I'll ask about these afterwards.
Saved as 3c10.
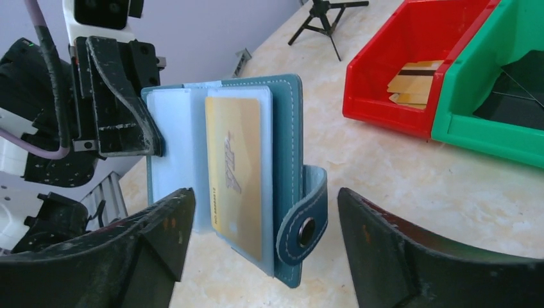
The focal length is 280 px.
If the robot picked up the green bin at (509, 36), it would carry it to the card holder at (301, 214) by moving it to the left in the frame.
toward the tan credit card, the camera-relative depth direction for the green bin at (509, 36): closer
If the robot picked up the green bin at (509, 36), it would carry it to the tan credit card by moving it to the left in the frame.
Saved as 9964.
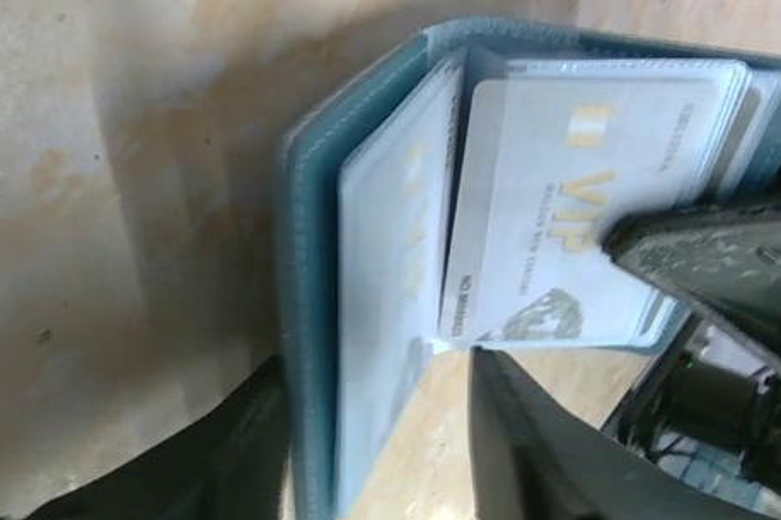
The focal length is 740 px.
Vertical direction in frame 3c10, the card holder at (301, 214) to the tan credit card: up.
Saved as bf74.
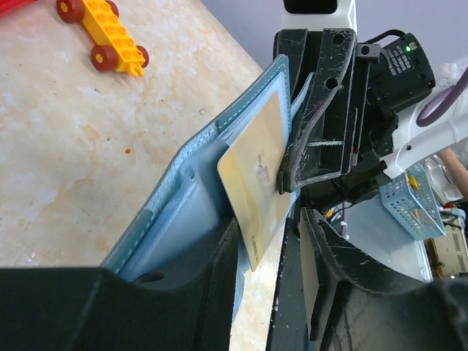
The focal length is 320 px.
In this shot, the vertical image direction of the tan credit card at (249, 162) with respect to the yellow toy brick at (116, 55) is down.
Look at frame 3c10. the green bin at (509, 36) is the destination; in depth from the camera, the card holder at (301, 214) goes farther
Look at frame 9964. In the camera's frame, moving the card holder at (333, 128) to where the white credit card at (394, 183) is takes 1.0 cm right, 0.6 cm down and 2.2 cm forward.
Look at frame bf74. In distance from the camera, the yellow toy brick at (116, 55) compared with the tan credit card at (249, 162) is farther.
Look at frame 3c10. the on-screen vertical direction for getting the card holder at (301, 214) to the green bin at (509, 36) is up
